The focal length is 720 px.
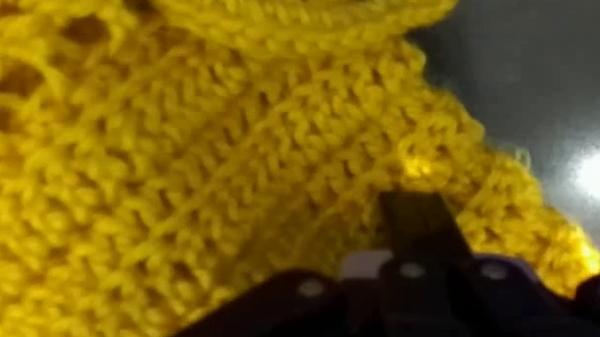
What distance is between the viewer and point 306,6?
0.164 metres

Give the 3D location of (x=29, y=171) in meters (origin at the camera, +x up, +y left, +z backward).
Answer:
(-0.001, 0.056, -0.148)

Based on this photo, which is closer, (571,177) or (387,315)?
(387,315)

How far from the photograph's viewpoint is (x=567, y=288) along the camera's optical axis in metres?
0.168

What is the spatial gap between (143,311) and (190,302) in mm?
10

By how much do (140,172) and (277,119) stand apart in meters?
0.033

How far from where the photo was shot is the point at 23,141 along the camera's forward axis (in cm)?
14.9

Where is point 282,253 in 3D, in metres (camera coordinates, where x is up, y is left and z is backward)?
(-0.019, 0.004, -0.161)

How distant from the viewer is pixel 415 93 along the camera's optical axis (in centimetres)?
17.1

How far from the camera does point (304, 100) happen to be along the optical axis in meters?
0.166

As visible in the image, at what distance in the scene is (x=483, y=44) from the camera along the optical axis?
0.647 ft

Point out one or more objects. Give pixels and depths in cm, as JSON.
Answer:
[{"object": "short yellow strap", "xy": [295, 14], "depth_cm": 16.0}, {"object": "knitted cloth", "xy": [49, 187], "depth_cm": 14.9}]

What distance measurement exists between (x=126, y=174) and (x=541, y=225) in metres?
0.096

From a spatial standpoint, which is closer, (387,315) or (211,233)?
(387,315)

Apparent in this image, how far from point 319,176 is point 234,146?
2.0 centimetres

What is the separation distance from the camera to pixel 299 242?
162mm

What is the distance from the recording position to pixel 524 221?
16.9cm

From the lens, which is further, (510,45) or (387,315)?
(510,45)
